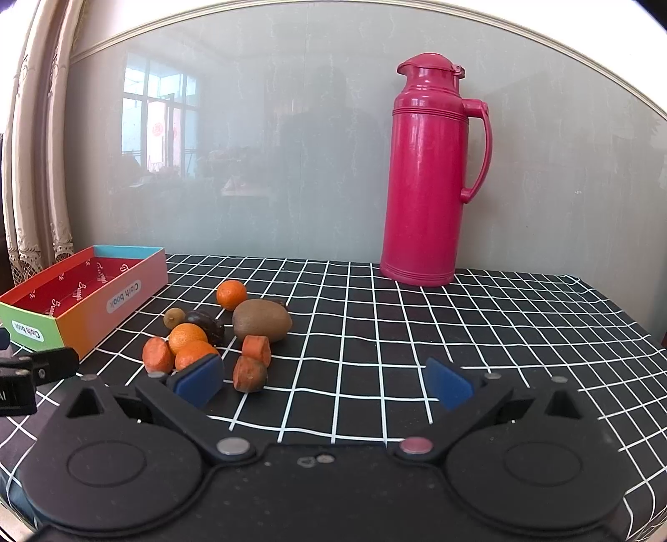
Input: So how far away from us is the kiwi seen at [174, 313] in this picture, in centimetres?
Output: 32.7 cm.
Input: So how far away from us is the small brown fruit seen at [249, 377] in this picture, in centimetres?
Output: 24.1 cm.
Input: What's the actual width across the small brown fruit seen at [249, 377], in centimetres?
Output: 2.8 cm.
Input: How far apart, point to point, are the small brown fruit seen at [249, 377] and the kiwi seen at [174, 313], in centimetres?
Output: 14.7 cm.
